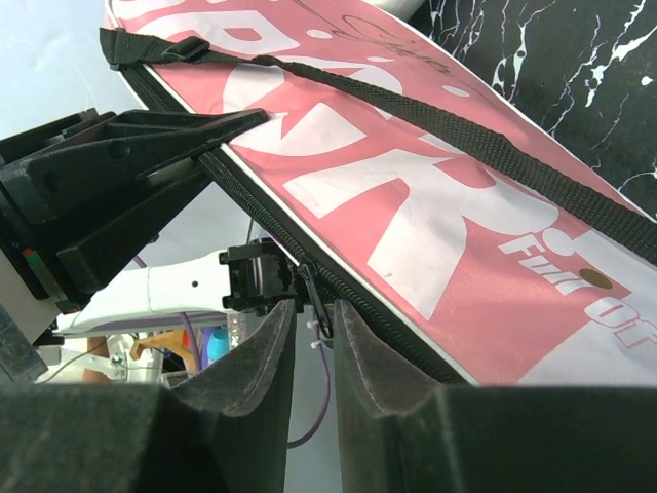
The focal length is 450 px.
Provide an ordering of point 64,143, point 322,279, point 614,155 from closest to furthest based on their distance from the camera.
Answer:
point 322,279
point 64,143
point 614,155

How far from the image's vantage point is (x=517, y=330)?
0.454 feet

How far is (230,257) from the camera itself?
461 mm

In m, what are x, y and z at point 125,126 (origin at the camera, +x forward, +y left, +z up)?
(0.213, 0.099, 0.058)

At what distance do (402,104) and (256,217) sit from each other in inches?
3.69

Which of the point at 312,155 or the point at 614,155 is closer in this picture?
the point at 312,155

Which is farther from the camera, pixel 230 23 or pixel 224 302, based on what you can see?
pixel 224 302

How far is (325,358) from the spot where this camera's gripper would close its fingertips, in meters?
0.46

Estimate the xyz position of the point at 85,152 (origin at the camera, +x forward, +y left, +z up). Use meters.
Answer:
(0.175, 0.097, 0.038)

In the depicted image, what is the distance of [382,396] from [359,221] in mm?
104

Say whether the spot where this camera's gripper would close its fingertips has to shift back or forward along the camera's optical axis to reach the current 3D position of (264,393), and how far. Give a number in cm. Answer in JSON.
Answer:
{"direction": "back", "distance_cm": 7.7}

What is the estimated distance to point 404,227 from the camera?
0.17m

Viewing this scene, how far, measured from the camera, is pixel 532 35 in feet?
1.11

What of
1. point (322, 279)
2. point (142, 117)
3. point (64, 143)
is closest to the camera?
point (322, 279)

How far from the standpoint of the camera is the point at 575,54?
1.016 feet

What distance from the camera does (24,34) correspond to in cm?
53.3

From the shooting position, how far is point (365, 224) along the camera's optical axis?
0.551 feet

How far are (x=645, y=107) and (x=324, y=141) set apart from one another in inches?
8.23

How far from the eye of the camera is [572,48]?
31.2 centimetres

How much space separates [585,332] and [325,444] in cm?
51.9

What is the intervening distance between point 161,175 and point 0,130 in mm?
517

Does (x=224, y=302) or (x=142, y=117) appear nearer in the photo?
(x=142, y=117)

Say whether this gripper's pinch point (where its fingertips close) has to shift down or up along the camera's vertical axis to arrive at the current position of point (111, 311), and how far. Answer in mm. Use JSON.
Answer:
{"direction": "down", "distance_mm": 47}

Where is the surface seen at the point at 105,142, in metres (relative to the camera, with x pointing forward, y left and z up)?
(0.182, 0.093, 0.043)

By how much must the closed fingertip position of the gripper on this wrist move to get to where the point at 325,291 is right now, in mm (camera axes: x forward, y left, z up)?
(15, -4, 5)

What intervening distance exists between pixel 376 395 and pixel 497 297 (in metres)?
0.09

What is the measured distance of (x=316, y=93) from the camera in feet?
0.75
